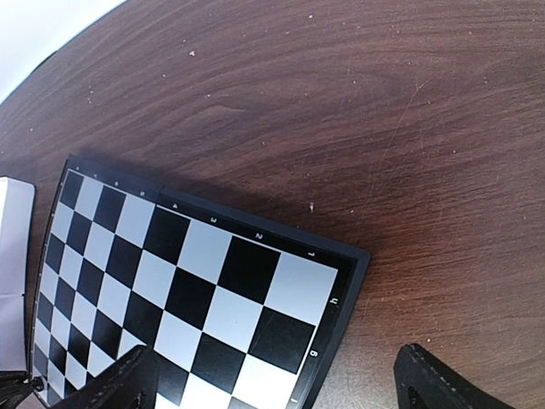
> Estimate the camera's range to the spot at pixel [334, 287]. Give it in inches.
6.0 inches
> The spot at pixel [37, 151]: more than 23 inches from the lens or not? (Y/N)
N
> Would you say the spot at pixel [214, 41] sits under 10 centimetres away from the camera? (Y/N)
N
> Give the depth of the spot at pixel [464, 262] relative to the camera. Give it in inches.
5.8 inches
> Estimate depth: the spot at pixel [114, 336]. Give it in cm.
19.3 centimetres
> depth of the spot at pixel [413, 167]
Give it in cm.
16.7 centimetres
